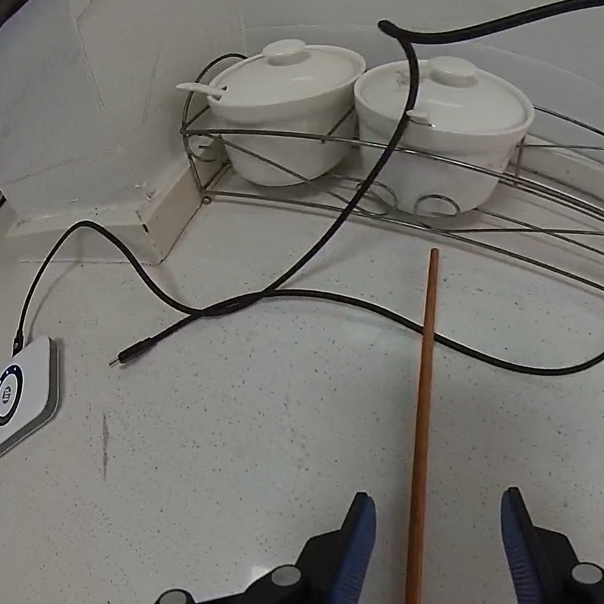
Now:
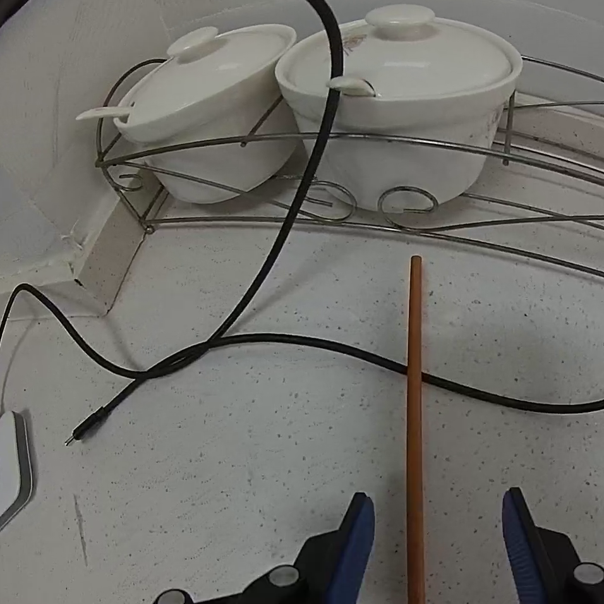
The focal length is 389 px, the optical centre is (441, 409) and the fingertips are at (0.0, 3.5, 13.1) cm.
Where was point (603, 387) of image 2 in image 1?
[573, 360]
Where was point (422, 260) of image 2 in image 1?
[439, 253]
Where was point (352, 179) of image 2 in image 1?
[398, 184]
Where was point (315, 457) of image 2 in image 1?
[345, 390]
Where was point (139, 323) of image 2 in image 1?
[191, 273]
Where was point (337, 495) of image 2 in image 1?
[360, 418]
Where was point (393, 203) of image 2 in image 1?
[426, 207]
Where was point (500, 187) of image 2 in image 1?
[503, 207]
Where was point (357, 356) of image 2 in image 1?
[386, 316]
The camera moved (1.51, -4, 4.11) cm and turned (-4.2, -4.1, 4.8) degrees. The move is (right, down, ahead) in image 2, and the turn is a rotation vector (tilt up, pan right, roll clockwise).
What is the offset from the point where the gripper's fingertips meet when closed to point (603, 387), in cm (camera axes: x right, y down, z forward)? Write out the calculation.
Same point in image 1: (573, 360)
Lens distortion: small
With the camera's turn undone = (573, 360) rotated by (4.2, 4.1, -4.8) degrees = (601, 316)
Parallax in y = 316 - 387 = -71 px
Pixels from centre = 316 - 409 = -93 px
Depth = (focal length * move down - pixels from centre * move ahead) / parallax = (389 * (-4) - (-93) * 4.11) / (-71) = (-1556 - (-382.23)) / (-71) = -1173.77 / (-71) = 16.5 cm
Right of the camera: about 7.3 cm
Down from the camera: about -1.0 cm
From the fingertips = (right, down, depth) - fingertips = (7.3, -1.0, 16.5) - (0.0, 3.5, 13.1) = (7.3, -4.5, 3.4) cm
Is that point where the fingertips would close? no
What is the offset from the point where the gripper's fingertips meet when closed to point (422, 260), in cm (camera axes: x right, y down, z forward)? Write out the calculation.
Same point in image 1: (439, 253)
Lens distortion: small
With the camera's turn undone = (439, 253) rotated by (4.2, 4.1, -4.8) degrees = (453, 218)
Parallax in y = 218 - 260 = -42 px
Pixels from centre = 218 - 409 = -191 px
Depth = (focal length * move down - pixels from centre * move ahead) / parallax = (389 * (-4) - (-191) * 4.11) / (-42) = (-1556 - (-785.01)) / (-42) = -770.99 / (-42) = 18.4 cm
Right of the camera: about -1.0 cm
Down from the camera: about -7.5 cm
From the fingertips = (right, down, depth) - fingertips = (-1.0, -7.5, 18.4) - (0.0, 3.5, 13.1) = (-1.0, -11.0, 5.3) cm
Is that point where the fingertips would close? no
